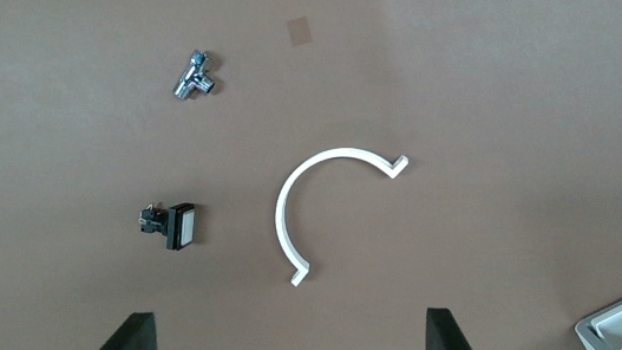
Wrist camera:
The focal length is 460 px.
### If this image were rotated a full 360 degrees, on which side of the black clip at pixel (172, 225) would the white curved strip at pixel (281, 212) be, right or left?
right

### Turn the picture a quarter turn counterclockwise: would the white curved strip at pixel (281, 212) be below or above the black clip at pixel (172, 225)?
above

